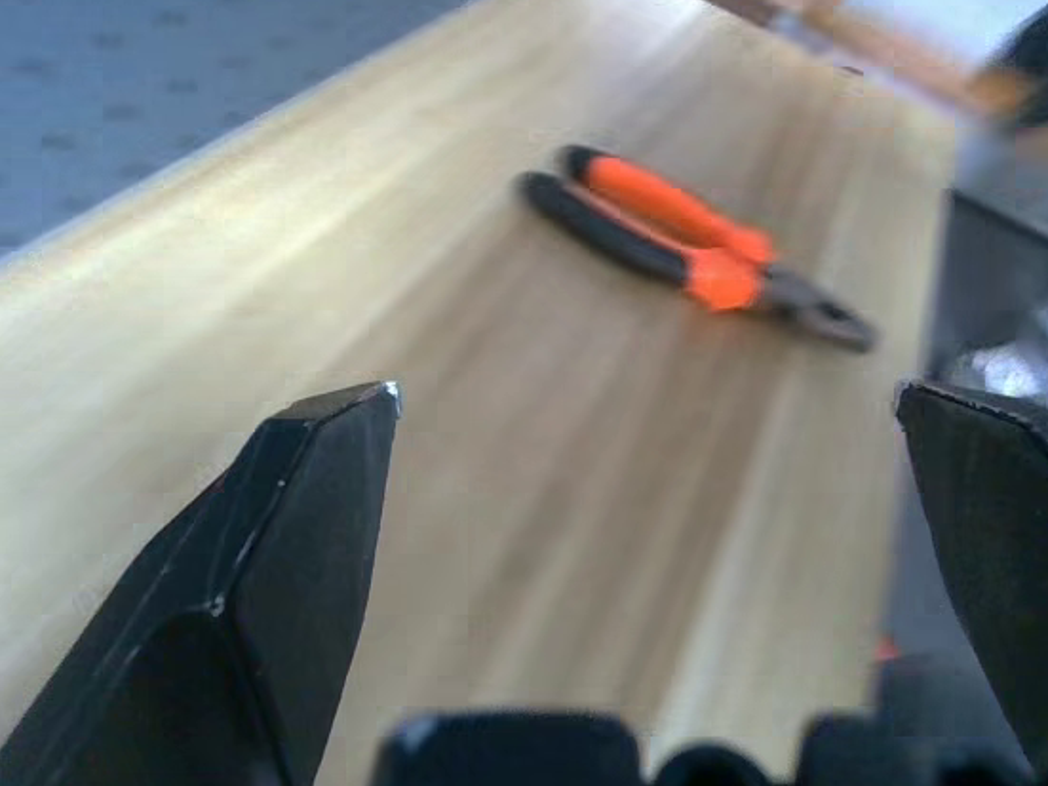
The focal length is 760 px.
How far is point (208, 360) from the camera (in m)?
0.23
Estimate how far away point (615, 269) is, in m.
0.31
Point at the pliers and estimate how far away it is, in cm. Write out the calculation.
Pixel: (617, 206)
Edge pixels: (561, 177), (871, 344)
Size in the image = √((871 - 561)² + (344 - 177)²) = 352 px
Actual size ≈ 15.3 cm
Depth = focal length · actual size / size in the image = 760 · 15.3 / 352 = 33.0 cm
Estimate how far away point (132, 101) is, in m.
0.30
